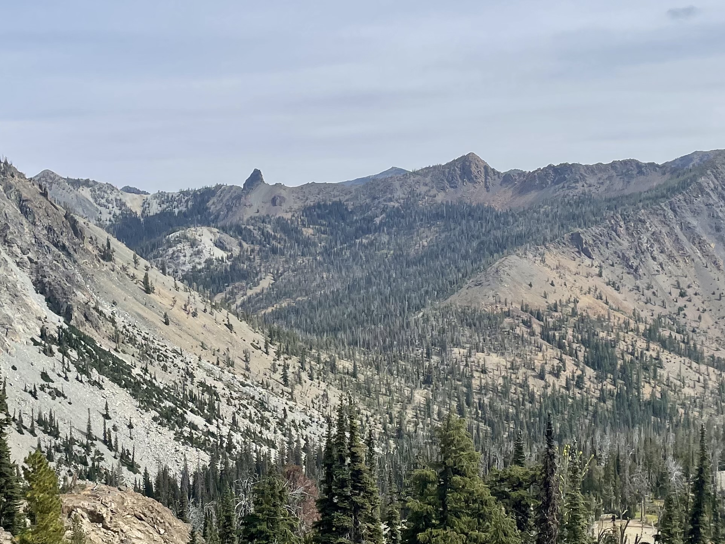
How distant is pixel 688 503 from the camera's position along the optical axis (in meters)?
69.2

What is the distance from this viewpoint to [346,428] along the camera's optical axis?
46614 mm

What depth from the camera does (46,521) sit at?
33.7 metres

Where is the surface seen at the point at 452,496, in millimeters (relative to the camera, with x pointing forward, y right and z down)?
(49935, 5351, 13349)

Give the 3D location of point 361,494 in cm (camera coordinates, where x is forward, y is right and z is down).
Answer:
(4213, -2, 1113)

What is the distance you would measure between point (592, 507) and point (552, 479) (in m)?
23.0

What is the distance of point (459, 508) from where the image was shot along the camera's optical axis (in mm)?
49818

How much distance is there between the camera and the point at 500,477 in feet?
198

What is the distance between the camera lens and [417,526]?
52489 millimetres

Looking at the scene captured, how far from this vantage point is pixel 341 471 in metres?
42.5

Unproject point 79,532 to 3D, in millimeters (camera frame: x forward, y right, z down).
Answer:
(42056, -13959, 12927)

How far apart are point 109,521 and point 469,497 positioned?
24275 millimetres

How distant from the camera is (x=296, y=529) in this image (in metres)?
73.9

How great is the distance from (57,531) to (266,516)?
31585mm

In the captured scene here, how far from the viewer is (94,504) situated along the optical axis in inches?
2286
